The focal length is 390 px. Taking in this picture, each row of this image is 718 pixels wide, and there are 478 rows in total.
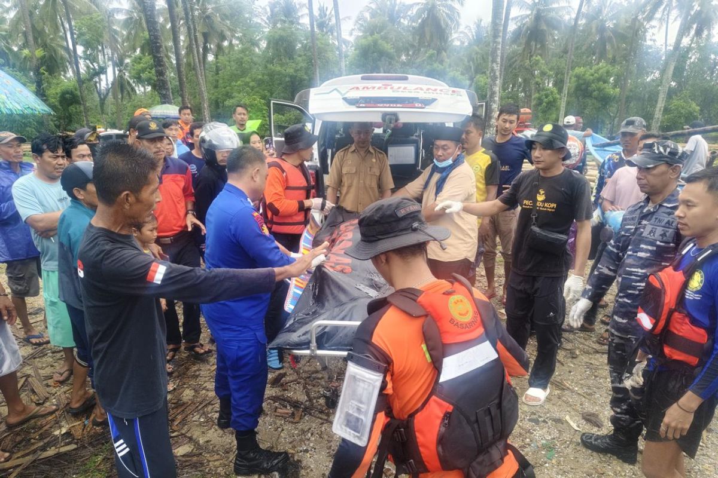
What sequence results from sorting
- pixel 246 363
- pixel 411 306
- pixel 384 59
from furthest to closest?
pixel 384 59, pixel 246 363, pixel 411 306

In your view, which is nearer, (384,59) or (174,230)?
(174,230)

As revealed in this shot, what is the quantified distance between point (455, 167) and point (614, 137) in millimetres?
9315

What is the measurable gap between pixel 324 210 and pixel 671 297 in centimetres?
312

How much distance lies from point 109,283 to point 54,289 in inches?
92.2

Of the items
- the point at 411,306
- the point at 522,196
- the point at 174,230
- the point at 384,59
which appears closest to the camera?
the point at 411,306

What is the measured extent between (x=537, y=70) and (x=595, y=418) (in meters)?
39.8

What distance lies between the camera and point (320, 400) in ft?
11.1

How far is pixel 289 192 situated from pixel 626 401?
342cm

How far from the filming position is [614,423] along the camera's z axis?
2.73 m

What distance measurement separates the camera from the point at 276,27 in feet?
106

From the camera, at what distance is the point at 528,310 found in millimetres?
3410

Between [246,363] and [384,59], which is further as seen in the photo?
[384,59]

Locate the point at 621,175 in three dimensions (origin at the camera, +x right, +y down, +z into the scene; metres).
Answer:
(2.95, -0.71, 4.42)

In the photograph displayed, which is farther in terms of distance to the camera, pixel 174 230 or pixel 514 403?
pixel 174 230

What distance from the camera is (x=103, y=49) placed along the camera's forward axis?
38562 mm

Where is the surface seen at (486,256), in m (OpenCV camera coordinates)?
(1.72, 0.23, 5.29)

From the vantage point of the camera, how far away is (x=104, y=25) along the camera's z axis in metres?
35.6

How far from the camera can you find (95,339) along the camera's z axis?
1844 mm

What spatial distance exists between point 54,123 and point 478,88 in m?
33.8

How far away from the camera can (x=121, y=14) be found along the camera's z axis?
37438 millimetres

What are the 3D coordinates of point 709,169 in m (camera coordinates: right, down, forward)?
(1.78, -0.35, 2.00)

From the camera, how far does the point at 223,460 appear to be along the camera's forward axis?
278 cm
